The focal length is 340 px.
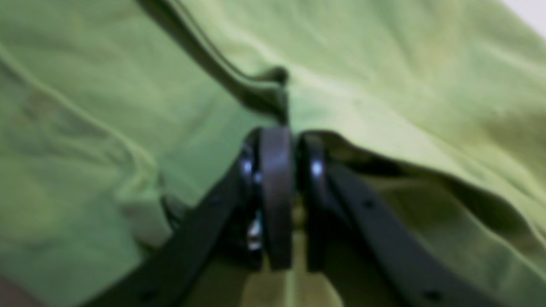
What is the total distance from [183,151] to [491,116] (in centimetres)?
11.7

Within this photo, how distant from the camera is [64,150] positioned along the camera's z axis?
0.12 m

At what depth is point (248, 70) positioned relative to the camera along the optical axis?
0.13 m

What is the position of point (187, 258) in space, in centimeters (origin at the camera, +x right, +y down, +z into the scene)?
(-1.7, 2.1, 6.6)

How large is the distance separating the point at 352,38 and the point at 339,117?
0.124ft

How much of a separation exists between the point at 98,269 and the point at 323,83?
101 millimetres

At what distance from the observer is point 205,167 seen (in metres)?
0.13

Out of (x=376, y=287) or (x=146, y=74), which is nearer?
(x=376, y=287)

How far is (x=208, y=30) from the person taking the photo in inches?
5.00

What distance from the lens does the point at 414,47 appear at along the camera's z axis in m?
0.13

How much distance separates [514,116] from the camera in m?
0.12

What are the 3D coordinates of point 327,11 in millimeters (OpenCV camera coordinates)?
(21, -53, 129)

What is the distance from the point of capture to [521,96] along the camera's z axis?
123mm

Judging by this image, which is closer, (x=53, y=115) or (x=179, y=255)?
(x=179, y=255)

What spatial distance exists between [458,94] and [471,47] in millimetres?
19

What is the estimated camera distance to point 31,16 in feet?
0.41

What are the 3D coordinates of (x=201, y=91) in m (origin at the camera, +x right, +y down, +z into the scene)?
(-0.026, -0.023, 0.128)

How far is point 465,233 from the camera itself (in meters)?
0.12

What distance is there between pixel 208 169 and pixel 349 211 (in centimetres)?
6.4

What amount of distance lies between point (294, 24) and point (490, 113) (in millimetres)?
81
